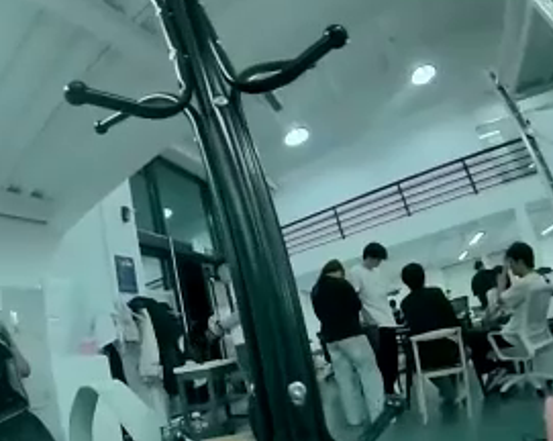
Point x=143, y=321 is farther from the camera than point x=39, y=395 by 132 centimetres.
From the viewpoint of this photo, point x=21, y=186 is 219 centimetres away.
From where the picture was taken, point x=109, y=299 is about 274 centimetres away.
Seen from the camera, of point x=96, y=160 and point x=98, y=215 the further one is point x=98, y=215.
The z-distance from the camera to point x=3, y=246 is 197 centimetres.
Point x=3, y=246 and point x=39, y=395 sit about 139 centimetres from each other.
